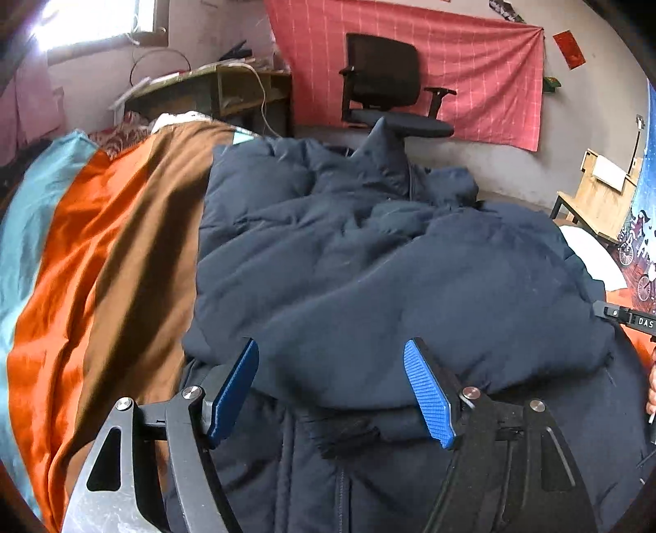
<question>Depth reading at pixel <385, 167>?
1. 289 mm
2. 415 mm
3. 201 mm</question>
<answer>1</answer>
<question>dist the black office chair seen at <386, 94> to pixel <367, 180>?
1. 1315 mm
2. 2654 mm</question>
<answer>1</answer>
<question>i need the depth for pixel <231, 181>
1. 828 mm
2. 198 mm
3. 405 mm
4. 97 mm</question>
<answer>2</answer>
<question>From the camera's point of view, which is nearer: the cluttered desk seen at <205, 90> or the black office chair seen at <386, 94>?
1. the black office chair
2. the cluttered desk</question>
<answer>2</answer>
